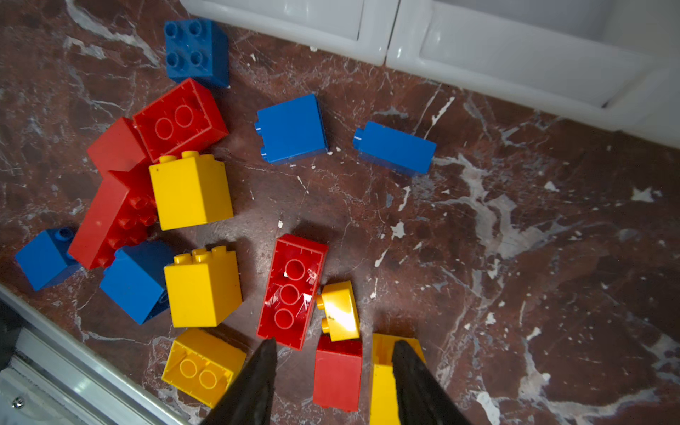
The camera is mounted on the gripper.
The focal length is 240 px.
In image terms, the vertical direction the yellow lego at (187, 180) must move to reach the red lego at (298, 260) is down.
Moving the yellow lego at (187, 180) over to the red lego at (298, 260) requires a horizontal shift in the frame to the right.
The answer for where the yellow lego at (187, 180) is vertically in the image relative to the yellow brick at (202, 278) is up.
